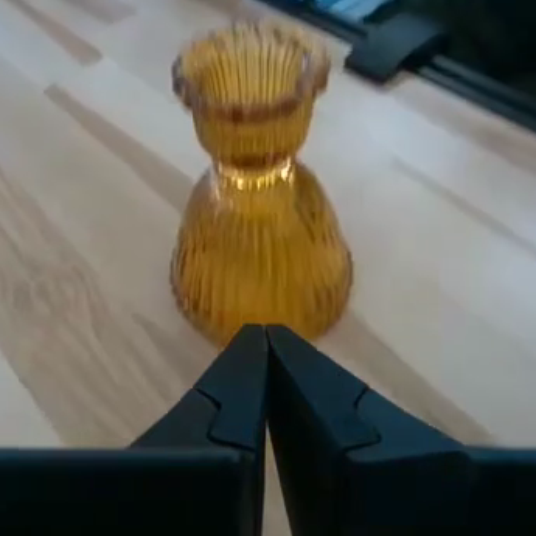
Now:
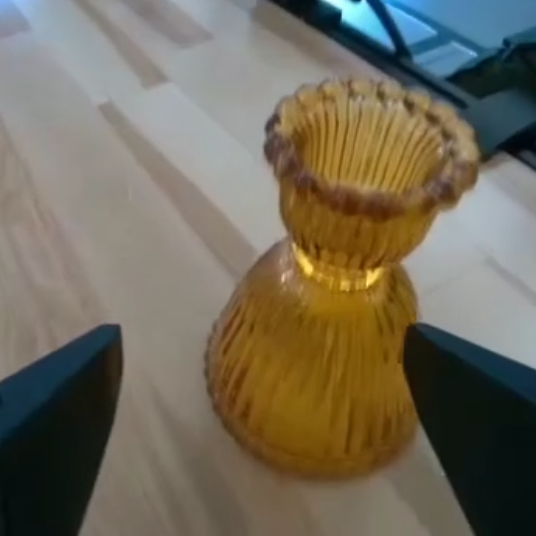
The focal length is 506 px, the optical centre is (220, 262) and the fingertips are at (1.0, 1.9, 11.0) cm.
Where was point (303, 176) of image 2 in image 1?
[202, 103]
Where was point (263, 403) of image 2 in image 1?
[219, 300]
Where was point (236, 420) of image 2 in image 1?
[203, 320]
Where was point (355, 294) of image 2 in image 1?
[268, 192]
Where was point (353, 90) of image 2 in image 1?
[236, 29]
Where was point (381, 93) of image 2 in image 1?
[256, 28]
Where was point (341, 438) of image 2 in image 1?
[284, 315]
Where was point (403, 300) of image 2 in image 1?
[311, 189]
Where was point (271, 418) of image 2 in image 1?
[226, 313]
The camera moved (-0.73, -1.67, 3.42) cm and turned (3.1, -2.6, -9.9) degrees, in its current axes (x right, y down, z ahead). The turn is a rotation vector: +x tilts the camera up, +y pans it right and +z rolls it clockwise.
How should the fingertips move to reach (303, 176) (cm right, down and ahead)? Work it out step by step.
Same point in image 1: (202, 103)
Lens distortion: small
Corrected for the turn = (202, 103) rotated by (-3.1, 2.6, 9.9) degrees = (250, 134)
Disparity in x = 250 - 303 = -53 px
Pixels from centre = 250 - 220 = 30 px
Depth = (focal length × move right - pixels from centre × move ahead) / disparity = (506 × (-0.73) - 30 × 3.42) / (-53) = (-369.38 - 102.6) / (-53) = -471.98 / (-53) = 8.9 cm
Right of the camera = (x - centre x) × depth / focal length = (303 - 220) × 8.9 / 506 = 1.5 cm
Down from the camera = (y - centre y) × depth / focal length = (176 - 262) × 8.9 / 506 = -1.5 cm
Offset = (right, down, depth) - fingertips = (1.5, -1.5, 8.9) - (1.0, 1.9, 11.0) = (0.5, -3.4, -2.1) cm
If I closed now, would that point be between the fingertips? no
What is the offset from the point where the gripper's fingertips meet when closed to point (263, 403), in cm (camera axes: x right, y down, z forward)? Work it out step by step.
Same point in image 1: (219, 300)
Lens distortion: small
Corrected for the turn = (219, 300) rotated by (-3.1, 2.6, 9.9) degrees = (233, 329)
Disparity in y = 329 - 403 = -74 px
Pixels from centre = 329 - 262 = 67 px
Depth = (focal length × move down - pixels from centre × move ahead) / disparity = (506 × (-1.67) - 67 × 3.42) / (-74) = (-845.02 - 229.14) / (-74) = -1074.16 / (-74) = 14.5 cm
Right of the camera = (x - centre x) × depth / focal length = (263 - 220) × 14.5 / 506 = 1.2 cm
Down from the camera = (y - centre y) × depth / focal length = (403 - 262) × 14.5 / 506 = 4.0 cm
Offset = (right, down, depth) - fingertips = (1.2, 4.0, 14.5) - (1.0, 1.9, 11.0) = (0.2, 2.1, 3.5) cm
If I closed now, would that point be between the fingertips? no
